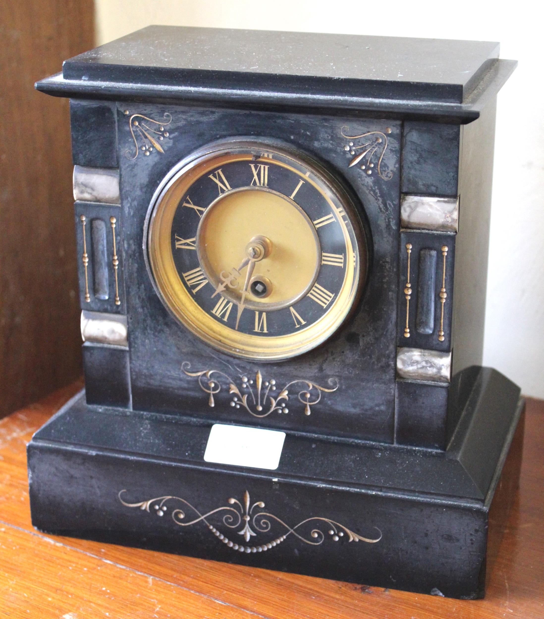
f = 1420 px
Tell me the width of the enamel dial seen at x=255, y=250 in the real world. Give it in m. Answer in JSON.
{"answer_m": 0.116}

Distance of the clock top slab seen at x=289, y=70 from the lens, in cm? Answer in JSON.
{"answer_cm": 69.3}

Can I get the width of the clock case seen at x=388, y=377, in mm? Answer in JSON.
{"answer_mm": 205}

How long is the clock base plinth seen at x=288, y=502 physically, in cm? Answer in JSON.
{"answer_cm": 24.9}

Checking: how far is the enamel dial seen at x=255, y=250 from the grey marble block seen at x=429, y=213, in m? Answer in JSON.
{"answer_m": 0.091}

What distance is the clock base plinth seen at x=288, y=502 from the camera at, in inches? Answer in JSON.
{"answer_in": 28.7}

